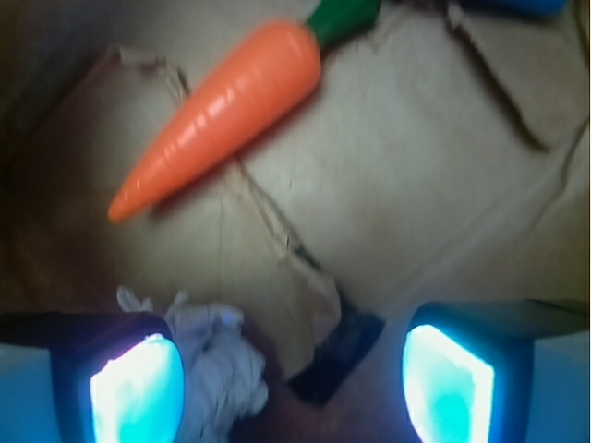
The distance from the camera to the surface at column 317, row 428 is 137 mm.
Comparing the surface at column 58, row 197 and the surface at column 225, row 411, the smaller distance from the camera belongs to the surface at column 225, row 411.
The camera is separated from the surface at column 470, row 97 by 122 mm.
